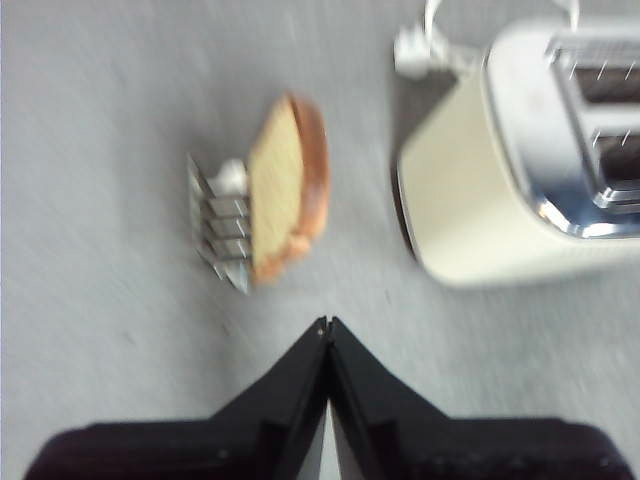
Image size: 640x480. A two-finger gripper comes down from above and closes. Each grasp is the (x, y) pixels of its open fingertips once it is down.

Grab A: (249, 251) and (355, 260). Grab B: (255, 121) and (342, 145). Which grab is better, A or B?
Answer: B

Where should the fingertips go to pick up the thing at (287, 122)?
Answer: [[251, 146], [351, 153]]

